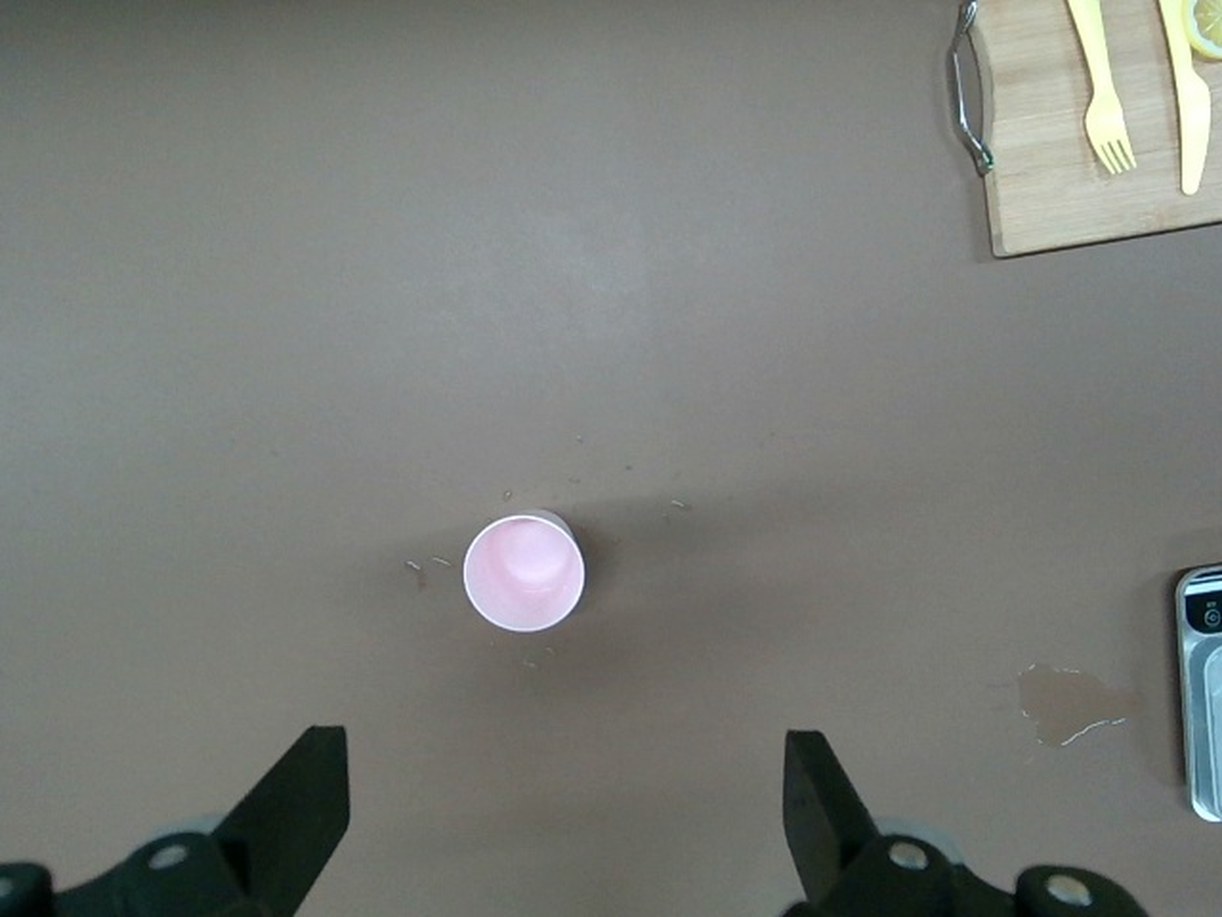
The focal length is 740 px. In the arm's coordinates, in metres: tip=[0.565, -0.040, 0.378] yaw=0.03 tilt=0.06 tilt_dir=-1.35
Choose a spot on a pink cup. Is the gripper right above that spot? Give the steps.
Pink cup: pixel (524, 568)
Going straight down, the gripper lands at: (597, 476)
Error right in the picture ≈ -0.056 m
Error up in the picture ≈ -0.066 m
Picture right, in the arm's axes = (cos(yaw), sin(yaw)) = (cos(0.03), sin(0.03)) = (1.000, 0.030)
Picture up, in the arm's axes = (-sin(yaw), cos(yaw)) = (-0.030, 1.000)
Move = error right × picture right + error up × picture up = -0.056 × (1.000, 0.030) + (-0.066) × (-0.030, 1.000) = (-0.054, -0.068) m
Target = tip + move = (0.565, -0.040) + (-0.054, -0.068) = (0.511, -0.108) m
Length of the move = √((-0.054)² + (-0.068)²) = 0.087 m
Lined up (within 0.02 m)? 0.087 ≥ 0.02, so no
